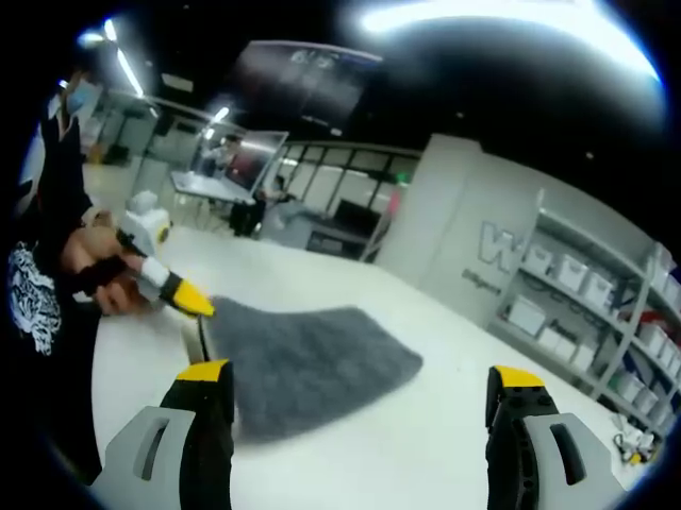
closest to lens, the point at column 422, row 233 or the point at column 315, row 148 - The point at column 422, row 233.
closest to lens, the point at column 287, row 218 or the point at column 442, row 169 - The point at column 287, row 218.
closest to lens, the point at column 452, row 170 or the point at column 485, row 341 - The point at column 485, row 341.
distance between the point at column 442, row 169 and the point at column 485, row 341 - 3.02m.
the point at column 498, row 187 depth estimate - 2.48m.
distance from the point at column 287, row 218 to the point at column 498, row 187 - 2.78m.
